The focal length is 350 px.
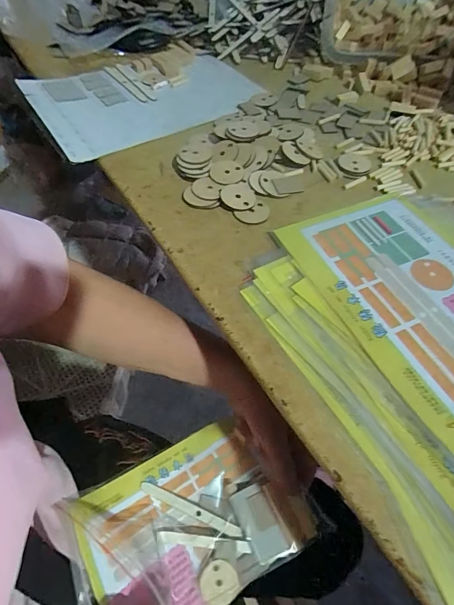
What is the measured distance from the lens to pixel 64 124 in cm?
41.3

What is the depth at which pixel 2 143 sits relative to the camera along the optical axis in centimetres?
143.4

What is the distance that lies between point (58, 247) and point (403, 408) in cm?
29.1

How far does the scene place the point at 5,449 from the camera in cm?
20.7

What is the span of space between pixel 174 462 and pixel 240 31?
0.627m

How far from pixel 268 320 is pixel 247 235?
93 mm

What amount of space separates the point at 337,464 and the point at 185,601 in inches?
8.72

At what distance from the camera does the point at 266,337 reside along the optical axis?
0.257 metres

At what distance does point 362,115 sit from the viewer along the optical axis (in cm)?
44.5

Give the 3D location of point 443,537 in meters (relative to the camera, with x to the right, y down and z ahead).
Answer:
(0.113, 0.124, 0.184)

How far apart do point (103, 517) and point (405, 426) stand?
0.874ft

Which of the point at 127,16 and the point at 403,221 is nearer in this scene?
the point at 403,221

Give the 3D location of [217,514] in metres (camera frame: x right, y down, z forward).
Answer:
(-0.010, 0.212, 0.350)

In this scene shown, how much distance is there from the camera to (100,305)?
31.7cm

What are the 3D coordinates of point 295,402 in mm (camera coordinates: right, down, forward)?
(44, 65, 227)

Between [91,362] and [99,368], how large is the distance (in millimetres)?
30

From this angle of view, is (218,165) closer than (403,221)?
No

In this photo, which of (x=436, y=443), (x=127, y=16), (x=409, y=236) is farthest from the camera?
(x=127, y=16)

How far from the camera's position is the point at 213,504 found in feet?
1.172

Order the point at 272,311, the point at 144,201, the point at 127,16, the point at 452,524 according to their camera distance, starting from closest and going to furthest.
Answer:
the point at 452,524, the point at 272,311, the point at 144,201, the point at 127,16

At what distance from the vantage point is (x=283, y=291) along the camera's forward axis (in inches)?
10.79

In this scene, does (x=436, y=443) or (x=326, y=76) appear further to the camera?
(x=326, y=76)

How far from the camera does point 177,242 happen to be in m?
0.310
